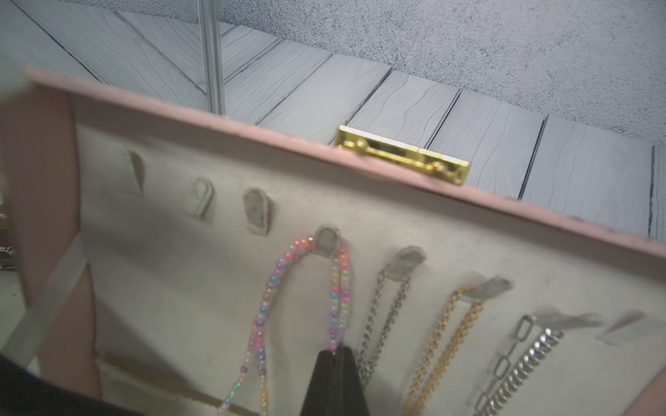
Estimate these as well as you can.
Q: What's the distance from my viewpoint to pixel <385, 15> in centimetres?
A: 37.4 cm from the camera.
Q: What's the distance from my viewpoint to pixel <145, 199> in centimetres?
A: 8.1 cm from the camera.
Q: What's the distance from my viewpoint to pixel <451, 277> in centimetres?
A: 7.2 cm from the camera.
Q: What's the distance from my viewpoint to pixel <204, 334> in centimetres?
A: 9.7 cm from the camera.
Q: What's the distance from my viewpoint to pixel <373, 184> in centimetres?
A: 6.6 cm from the camera.
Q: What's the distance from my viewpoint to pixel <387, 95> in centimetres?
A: 41.2 cm from the camera.
